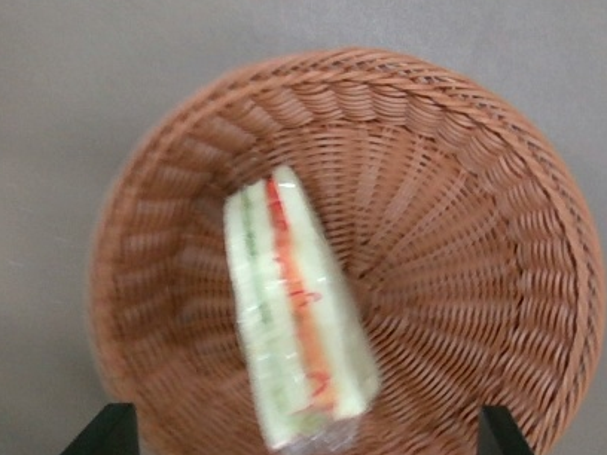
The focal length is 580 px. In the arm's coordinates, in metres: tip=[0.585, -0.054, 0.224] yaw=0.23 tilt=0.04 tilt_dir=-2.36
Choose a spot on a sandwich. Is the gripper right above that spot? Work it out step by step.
Sandwich: at (295, 308)
Where the gripper would land: (339, 281)
Gap right in the picture ≈ -0.020 m
Gap up in the picture ≈ -0.009 m
Picture right, in the arm's axes = (cos(yaw), sin(yaw)) = (cos(0.23), sin(0.23)) = (0.974, 0.228)
Picture up, in the arm's axes = (-sin(yaw), cos(yaw)) = (-0.228, 0.974)
Move = gap right × picture right + gap up × picture up = -0.020 × (0.974, 0.228) + (-0.009) × (-0.228, 0.974) = (-0.017, -0.013) m
Target = tip + move = (0.585, -0.054) + (-0.017, -0.013) = (0.568, -0.067) m
Distance to move = √((-0.017)² + (-0.013)²) = 0.021 m
Lined up (within 0.02 m)? 0.021 ≥ 0.02, so no
